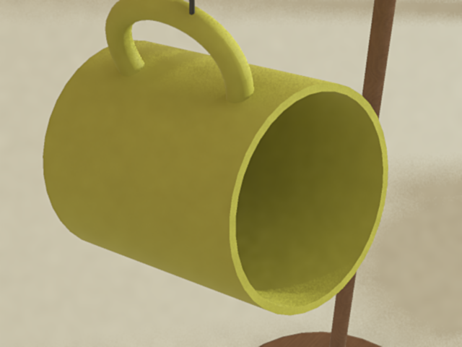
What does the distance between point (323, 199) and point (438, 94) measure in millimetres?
572

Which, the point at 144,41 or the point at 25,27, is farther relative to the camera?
the point at 25,27

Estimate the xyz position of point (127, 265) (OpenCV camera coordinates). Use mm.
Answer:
(-73, 65, 1003)

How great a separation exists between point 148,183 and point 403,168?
57.8 cm

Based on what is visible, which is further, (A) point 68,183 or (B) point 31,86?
(B) point 31,86

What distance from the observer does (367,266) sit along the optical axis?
1.006m

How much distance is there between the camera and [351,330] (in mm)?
972

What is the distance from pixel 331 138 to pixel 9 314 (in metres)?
0.479

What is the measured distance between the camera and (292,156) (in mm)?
569

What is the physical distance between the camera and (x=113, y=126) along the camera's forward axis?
0.524m

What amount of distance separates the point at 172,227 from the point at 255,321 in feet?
1.575

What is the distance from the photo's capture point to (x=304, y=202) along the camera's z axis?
564 mm

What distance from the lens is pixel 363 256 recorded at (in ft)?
1.770

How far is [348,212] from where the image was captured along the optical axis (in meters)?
0.549

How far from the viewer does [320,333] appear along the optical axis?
3.129 ft

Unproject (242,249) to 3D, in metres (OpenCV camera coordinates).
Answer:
(0.004, 0.030, 0.567)

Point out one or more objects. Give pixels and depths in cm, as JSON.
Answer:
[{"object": "mug", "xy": [189, 151], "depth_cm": 49.6}]

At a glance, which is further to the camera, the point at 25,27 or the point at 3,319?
the point at 25,27
